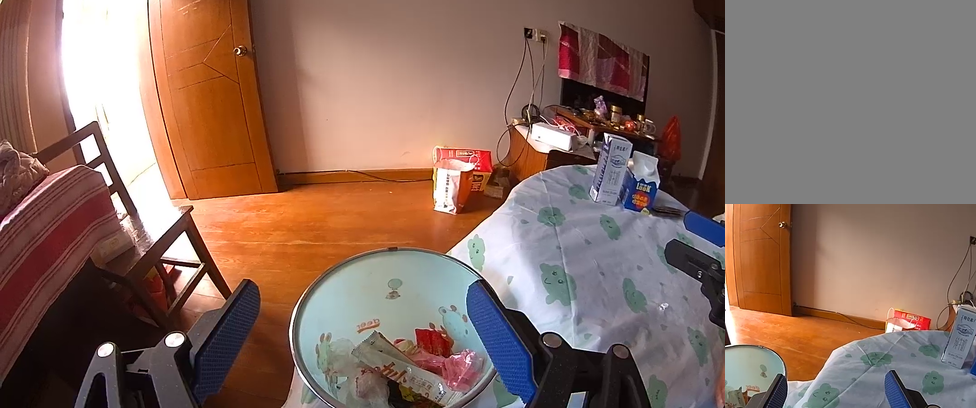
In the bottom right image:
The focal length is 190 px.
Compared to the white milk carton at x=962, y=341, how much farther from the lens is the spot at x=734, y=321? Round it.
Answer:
1.4 meters
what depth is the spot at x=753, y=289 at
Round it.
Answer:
2.0 meters
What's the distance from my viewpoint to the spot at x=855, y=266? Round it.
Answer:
1.7 meters
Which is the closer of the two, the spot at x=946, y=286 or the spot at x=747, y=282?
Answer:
the spot at x=946, y=286
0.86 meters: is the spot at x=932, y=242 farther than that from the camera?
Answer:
yes
